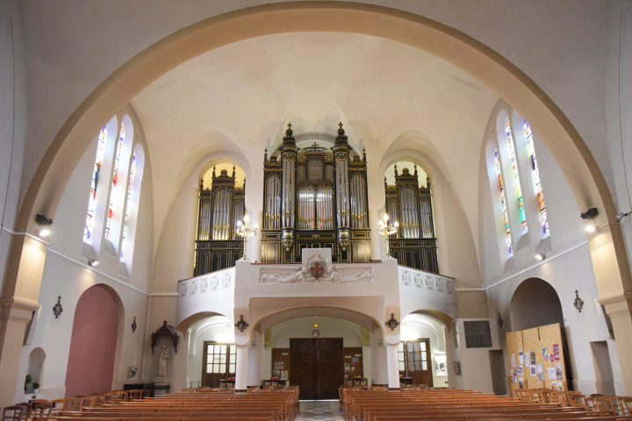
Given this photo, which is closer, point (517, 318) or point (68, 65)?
point (68, 65)

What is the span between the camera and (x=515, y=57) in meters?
9.74

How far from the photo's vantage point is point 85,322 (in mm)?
13688

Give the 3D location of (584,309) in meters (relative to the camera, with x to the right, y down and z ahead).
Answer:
(6.47, 2.38, 11.41)

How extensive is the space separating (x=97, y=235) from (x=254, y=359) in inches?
282

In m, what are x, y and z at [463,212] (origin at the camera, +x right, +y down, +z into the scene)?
(5.84, 0.09, 18.66)

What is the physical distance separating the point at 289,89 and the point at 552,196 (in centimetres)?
945

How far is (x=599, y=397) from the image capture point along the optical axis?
30.0ft

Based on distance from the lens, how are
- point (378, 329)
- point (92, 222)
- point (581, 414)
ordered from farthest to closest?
1. point (378, 329)
2. point (92, 222)
3. point (581, 414)

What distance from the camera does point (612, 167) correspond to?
9.61 meters

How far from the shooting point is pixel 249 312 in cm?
1484

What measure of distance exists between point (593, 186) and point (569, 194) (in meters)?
2.01

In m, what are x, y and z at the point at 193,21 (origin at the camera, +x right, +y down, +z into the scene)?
(-2.46, -3.80, 9.49)

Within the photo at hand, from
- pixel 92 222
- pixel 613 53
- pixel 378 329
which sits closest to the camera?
pixel 613 53

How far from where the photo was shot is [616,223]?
9.45 meters

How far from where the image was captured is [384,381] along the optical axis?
688 inches

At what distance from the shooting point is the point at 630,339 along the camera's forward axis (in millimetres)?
9000

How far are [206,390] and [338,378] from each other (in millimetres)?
7257

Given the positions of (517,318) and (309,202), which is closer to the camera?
(517,318)

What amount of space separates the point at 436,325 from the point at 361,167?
7.71 meters

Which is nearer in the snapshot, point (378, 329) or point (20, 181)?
point (20, 181)

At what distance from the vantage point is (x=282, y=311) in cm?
1622

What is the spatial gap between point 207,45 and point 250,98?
22.9 ft
